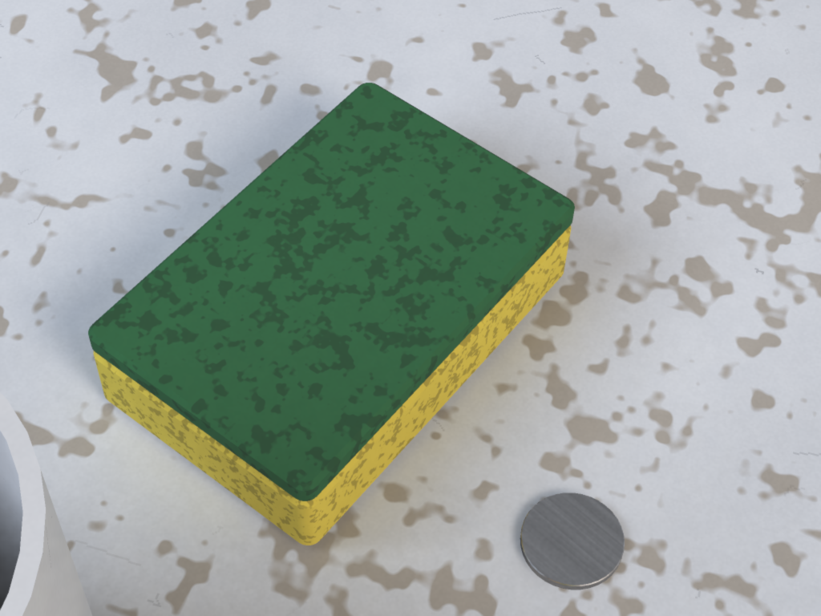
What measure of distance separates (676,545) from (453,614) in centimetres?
4.8

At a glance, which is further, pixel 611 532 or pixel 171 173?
pixel 171 173

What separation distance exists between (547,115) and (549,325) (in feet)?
0.205

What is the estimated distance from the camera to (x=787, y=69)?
385mm

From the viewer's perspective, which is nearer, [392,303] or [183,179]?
[392,303]

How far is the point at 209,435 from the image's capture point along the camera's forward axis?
29.6cm

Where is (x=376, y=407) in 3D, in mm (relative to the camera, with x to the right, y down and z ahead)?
(-7, 19, 295)

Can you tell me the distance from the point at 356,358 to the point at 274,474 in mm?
29

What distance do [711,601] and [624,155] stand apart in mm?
116

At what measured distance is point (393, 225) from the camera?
321 mm

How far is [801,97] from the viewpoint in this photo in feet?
1.245

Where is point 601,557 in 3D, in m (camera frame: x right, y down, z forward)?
(0.038, 0.049, 0.303)

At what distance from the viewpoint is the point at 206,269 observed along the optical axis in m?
0.313

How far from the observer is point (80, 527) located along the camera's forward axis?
1.006 ft

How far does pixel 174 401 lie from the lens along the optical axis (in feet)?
0.972

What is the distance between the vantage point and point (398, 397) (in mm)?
297

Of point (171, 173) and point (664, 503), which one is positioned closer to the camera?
point (664, 503)
